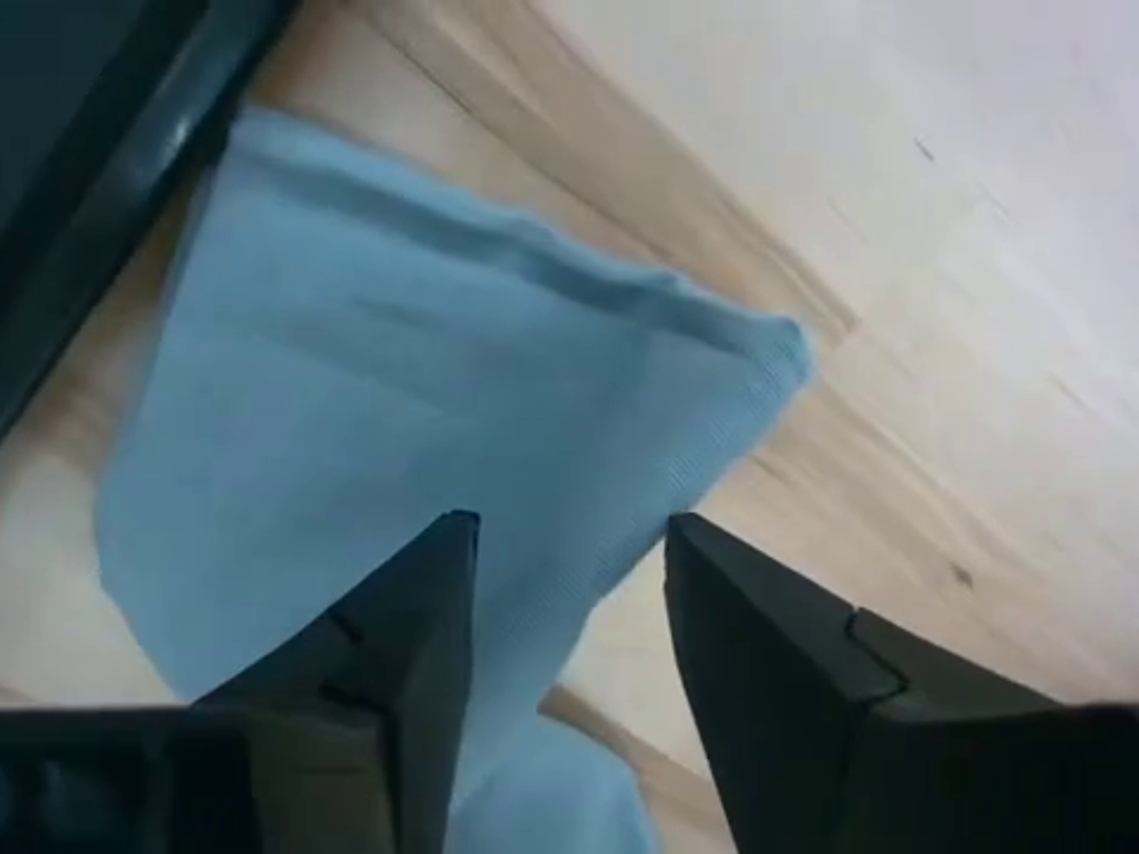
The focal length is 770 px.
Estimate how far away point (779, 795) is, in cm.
7.2
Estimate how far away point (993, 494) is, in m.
0.155
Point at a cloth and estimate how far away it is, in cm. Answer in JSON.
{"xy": [418, 366], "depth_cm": 13.5}
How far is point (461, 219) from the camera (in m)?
0.126
